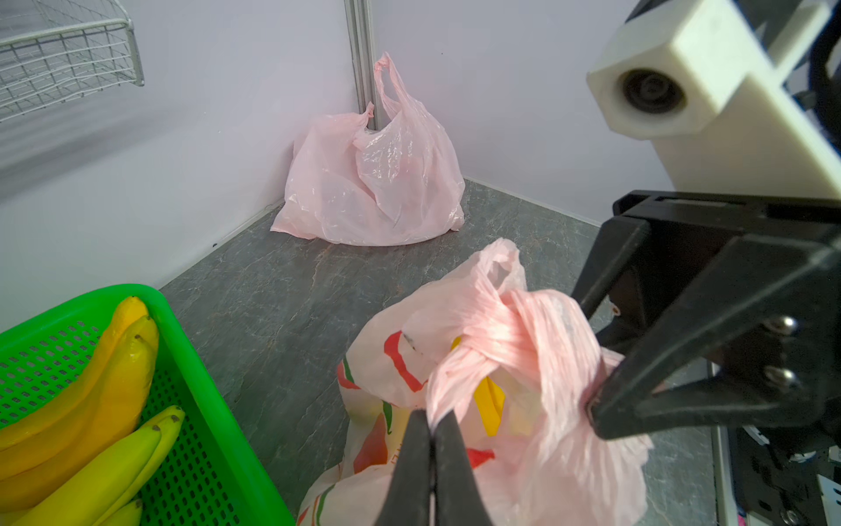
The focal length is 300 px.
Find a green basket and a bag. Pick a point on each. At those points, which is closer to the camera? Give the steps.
Green basket: at (211, 485), depth: about 28.4 cm
Bag: at (375, 187), depth: about 51.9 cm
Depths: 28.4 < 51.9
Closer to the camera: green basket
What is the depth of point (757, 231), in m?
0.092
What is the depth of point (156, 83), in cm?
38.4
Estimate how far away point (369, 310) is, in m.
0.421
